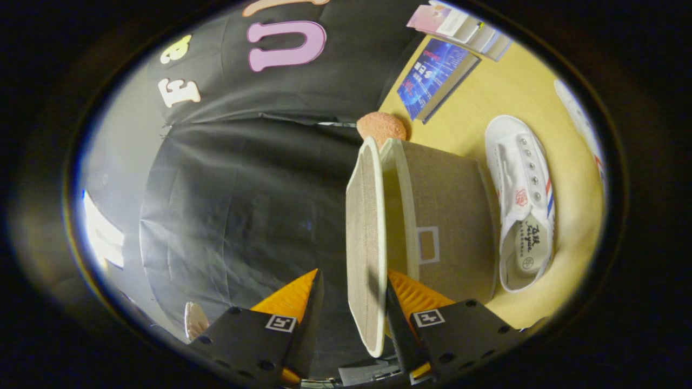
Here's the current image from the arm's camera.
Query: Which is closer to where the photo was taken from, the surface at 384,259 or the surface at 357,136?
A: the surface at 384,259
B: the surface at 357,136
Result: A: the surface at 384,259
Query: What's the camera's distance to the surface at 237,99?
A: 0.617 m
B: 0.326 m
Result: A: 0.617 m
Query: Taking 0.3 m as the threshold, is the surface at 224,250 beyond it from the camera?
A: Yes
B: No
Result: A: Yes
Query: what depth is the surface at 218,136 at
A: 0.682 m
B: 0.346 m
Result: A: 0.682 m
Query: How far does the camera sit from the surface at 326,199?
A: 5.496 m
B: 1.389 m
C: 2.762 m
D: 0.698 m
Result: D: 0.698 m
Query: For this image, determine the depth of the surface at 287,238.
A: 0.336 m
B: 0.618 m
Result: B: 0.618 m
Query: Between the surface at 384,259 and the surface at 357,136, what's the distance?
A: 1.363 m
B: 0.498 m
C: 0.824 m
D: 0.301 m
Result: C: 0.824 m
